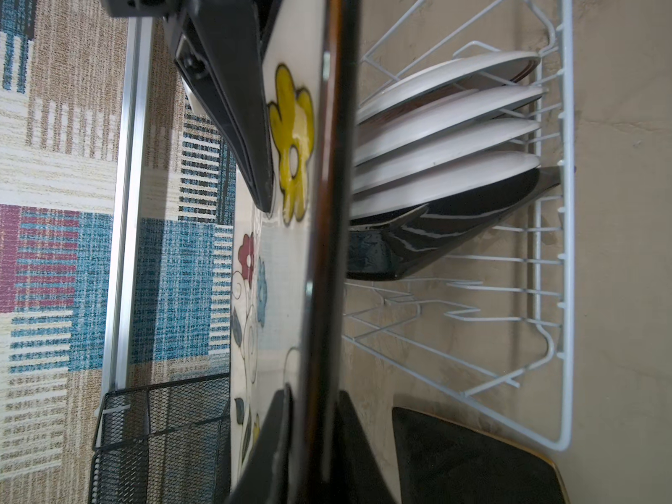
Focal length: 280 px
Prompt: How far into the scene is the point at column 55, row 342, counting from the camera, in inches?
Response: 14.5 inches

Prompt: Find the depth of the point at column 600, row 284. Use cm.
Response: 24.4 centimeters

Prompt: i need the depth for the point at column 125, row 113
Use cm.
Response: 36.6 centimeters

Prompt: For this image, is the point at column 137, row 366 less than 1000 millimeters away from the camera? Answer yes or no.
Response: Yes

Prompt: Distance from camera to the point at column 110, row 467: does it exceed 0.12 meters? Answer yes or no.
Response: Yes

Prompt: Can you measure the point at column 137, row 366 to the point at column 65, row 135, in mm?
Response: 337 millimeters

